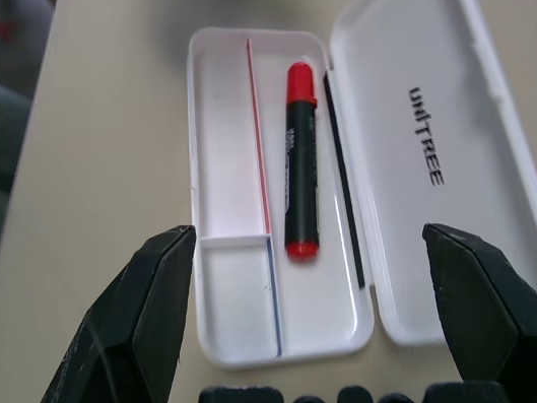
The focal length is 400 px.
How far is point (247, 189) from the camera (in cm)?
22.8
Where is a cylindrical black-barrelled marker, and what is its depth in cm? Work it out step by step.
Pixel: (303, 168)
Opposite edges: (286, 162), (316, 162)
Span in the image = 316 - 286 = 30 px
Physical span ~ 1.7 cm
Distance = focal length * physical span / span in the image = 400 * 1.7 / 30 = 22.7 cm
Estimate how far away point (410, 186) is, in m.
0.200
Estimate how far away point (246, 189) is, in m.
0.228
